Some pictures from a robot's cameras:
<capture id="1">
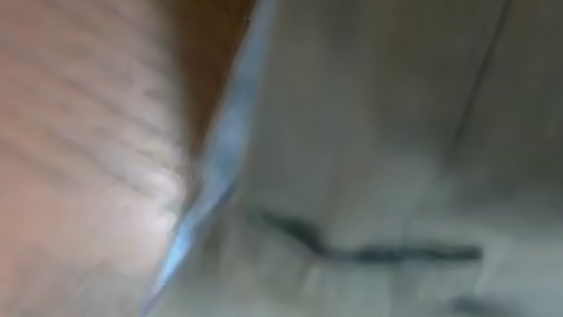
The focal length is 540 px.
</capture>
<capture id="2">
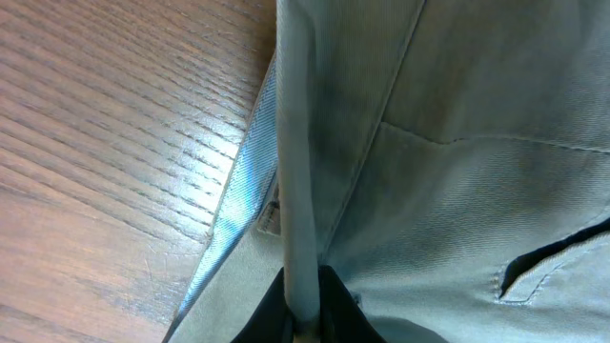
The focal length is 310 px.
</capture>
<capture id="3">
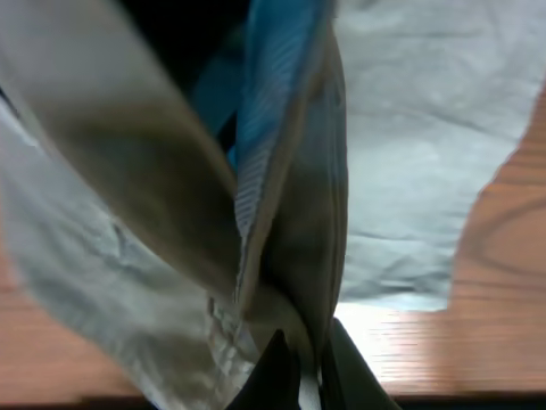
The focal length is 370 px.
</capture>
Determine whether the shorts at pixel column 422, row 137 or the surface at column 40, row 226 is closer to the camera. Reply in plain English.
Between the shorts at pixel column 422, row 137 and the surface at column 40, row 226, the lens is nearest to the shorts at pixel column 422, row 137.
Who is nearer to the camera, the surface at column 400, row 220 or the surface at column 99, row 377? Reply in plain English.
Comparing the surface at column 400, row 220 and the surface at column 99, row 377, the smaller distance from the camera belongs to the surface at column 400, row 220.
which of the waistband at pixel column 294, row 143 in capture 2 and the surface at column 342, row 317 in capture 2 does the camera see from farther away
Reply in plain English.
Depth comparison of the waistband at pixel column 294, row 143 in capture 2 and the surface at column 342, row 317 in capture 2: the farther is the waistband at pixel column 294, row 143 in capture 2.
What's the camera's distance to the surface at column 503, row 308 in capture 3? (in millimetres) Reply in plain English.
The distance between the lens and the surface at column 503, row 308 in capture 3 is 279 millimeters.
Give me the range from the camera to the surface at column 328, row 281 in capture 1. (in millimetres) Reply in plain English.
The surface at column 328, row 281 in capture 1 lies at roughly 136 millimeters from the camera.
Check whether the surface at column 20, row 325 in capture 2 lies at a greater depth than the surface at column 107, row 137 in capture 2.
yes
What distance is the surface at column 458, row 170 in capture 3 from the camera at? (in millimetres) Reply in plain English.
The range from the camera to the surface at column 458, row 170 in capture 3 is 239 millimeters.
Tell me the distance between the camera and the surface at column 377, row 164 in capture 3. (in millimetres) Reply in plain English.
The picture puts the surface at column 377, row 164 in capture 3 at a depth of 243 millimeters.
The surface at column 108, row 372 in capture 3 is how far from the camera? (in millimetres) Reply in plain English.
The camera sees the surface at column 108, row 372 in capture 3 at a depth of 343 millimeters.
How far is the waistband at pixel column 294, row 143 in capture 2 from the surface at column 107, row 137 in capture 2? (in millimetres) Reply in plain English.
The Euclidean distance from the waistband at pixel column 294, row 143 in capture 2 to the surface at column 107, row 137 in capture 2 measures 73 millimeters.
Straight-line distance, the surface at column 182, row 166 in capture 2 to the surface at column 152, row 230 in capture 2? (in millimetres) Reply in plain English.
Going straight from the surface at column 182, row 166 in capture 2 to the surface at column 152, row 230 in capture 2 covers 34 millimeters.
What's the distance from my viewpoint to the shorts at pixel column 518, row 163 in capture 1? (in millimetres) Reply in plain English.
From the look of it, the shorts at pixel column 518, row 163 in capture 1 is 121 millimeters from the camera.
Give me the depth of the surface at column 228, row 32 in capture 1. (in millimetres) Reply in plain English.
Seen from the camera, the surface at column 228, row 32 in capture 1 lies at a depth of 119 millimeters.
